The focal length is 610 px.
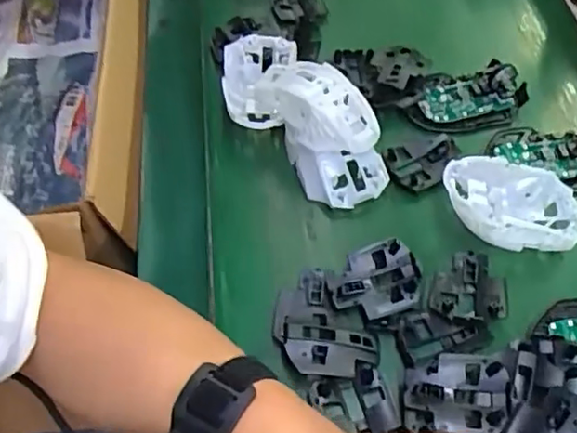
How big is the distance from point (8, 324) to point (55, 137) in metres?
0.271

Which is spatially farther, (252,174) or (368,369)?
(252,174)

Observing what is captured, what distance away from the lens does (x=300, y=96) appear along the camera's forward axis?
0.492m

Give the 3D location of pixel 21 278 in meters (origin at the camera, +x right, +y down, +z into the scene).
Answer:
(-0.151, 0.035, 0.352)

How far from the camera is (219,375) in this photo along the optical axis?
0.338 meters

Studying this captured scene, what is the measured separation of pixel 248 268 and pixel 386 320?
124 millimetres

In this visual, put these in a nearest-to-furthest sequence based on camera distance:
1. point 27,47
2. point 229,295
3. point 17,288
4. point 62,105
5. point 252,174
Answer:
point 17,288 → point 229,295 → point 252,174 → point 62,105 → point 27,47

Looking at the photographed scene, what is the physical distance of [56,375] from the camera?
372 millimetres

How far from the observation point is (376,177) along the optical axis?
499mm

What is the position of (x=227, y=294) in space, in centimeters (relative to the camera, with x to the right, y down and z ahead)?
(-4.9, 6.2, 49.4)

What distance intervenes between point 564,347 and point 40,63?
576 millimetres

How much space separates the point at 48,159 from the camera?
0.556m

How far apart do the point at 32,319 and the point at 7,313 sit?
19 mm

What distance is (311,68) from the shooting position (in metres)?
0.528

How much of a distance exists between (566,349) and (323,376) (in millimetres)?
164

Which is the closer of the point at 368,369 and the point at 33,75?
the point at 368,369

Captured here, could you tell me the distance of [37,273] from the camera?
0.362 meters

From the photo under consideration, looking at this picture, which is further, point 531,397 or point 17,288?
point 531,397

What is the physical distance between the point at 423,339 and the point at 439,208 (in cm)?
11.9

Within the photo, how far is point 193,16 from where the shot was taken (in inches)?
25.06

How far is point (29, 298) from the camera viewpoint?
35.5cm

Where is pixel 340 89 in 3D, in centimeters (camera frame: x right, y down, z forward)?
(4.3, -10.6, 50.9)

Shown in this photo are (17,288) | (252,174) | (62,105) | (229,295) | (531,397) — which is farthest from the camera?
(62,105)
